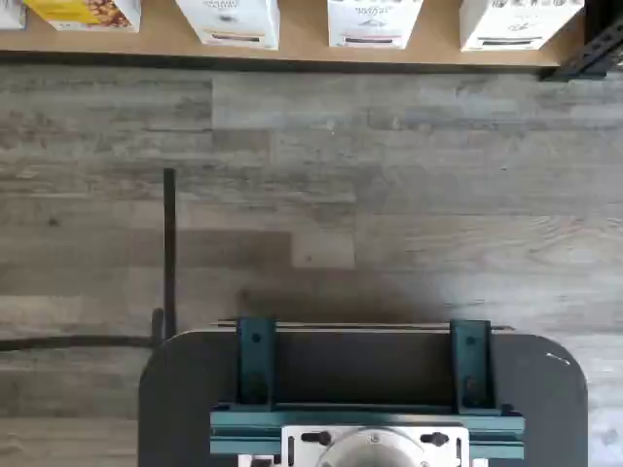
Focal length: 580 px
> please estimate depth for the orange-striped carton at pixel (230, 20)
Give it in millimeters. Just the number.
818
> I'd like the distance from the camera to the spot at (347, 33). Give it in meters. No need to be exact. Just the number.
0.85
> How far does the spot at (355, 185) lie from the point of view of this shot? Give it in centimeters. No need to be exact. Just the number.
99
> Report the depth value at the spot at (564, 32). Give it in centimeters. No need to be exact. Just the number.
91
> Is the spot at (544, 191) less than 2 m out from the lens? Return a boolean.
True
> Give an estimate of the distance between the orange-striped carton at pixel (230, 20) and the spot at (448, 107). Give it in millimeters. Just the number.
388
